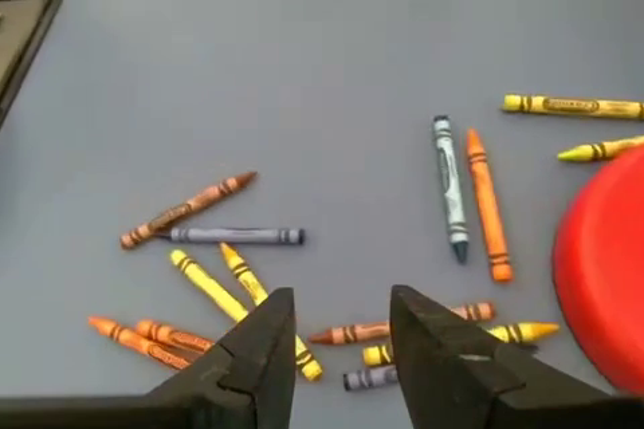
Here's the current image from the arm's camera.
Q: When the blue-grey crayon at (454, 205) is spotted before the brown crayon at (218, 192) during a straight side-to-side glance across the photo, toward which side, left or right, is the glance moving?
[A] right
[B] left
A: B
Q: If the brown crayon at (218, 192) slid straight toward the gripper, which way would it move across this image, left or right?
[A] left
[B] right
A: B
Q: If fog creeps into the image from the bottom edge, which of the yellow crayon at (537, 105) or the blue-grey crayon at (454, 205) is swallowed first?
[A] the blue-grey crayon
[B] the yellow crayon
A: A
